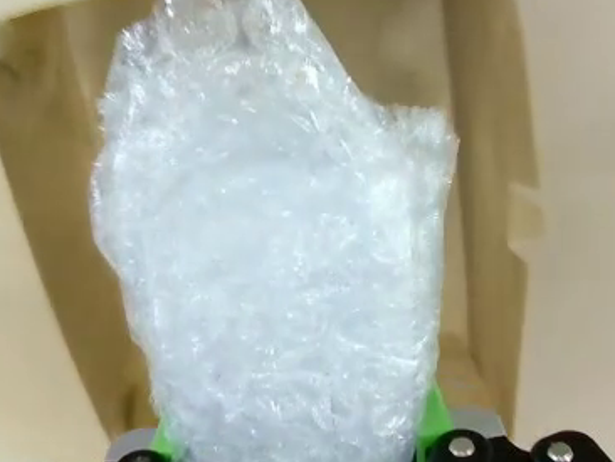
the surface at (135, 172)-to-surface at (380, 83) depth gap:
18.3 cm
Distance (the surface at (118, 153), the surface at (254, 461)):
6.2 cm
camera-to-surface at (325, 388) distance:
10.6 cm
the surface at (328, 318) depth (from camera):
10.2 cm
estimated 3D distance, the surface at (557, 402) to the surface at (135, 172):
34.6 cm
